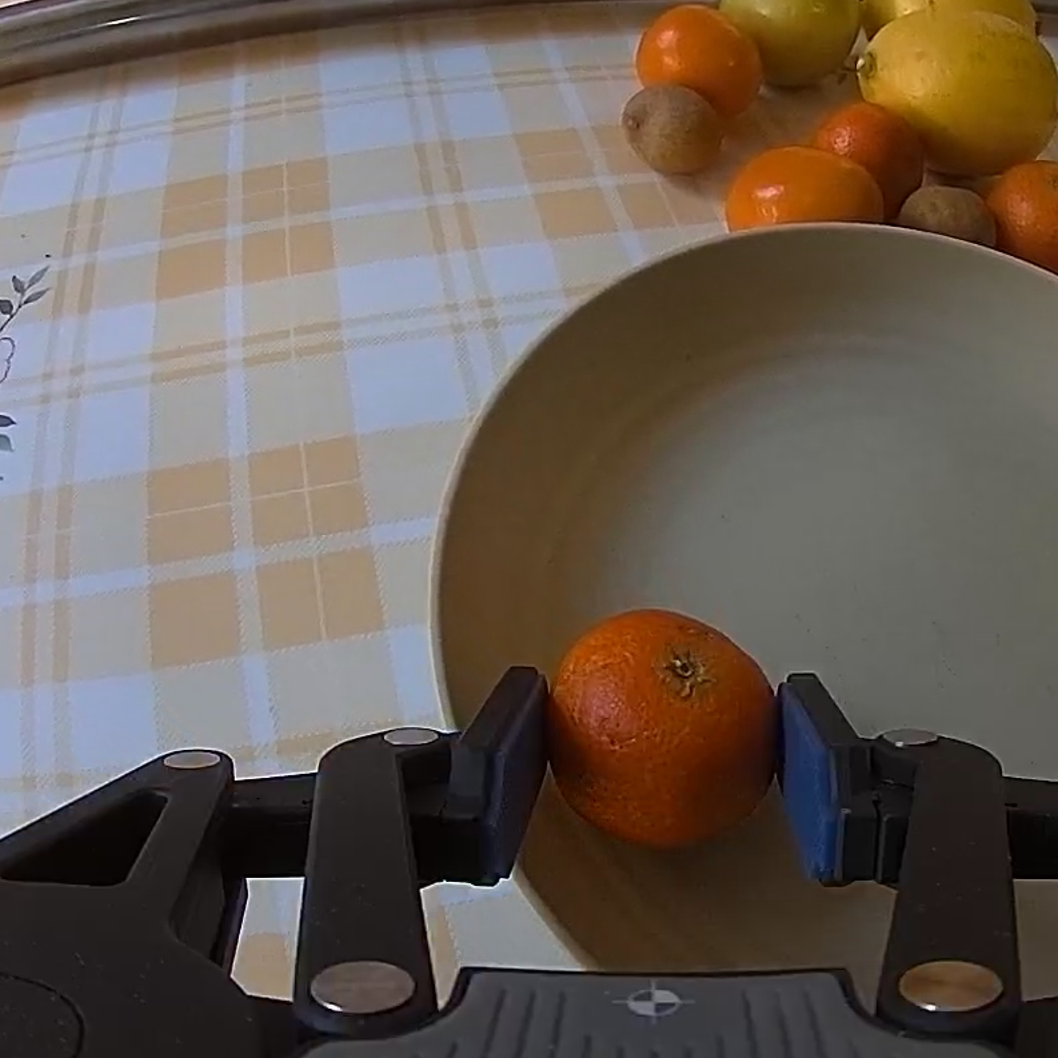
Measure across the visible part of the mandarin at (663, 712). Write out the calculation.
True span ≈ 3.2 cm
Endpoints: (663, 610), (663, 849)
Span in pixels = 849 - 610 = 239 px
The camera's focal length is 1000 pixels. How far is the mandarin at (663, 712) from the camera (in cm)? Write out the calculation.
Distance from the camera = focal length * true span / span in pixels = 1000 * 3.2 / 239 = 13.4 cm
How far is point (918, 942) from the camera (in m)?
0.065
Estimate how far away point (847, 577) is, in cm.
19.7
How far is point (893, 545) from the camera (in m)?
0.203
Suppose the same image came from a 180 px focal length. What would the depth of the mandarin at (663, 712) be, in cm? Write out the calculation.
Distance from the camera = focal length * true span / span in pixels = 180 * 3.2 / 239 = 2.4 cm
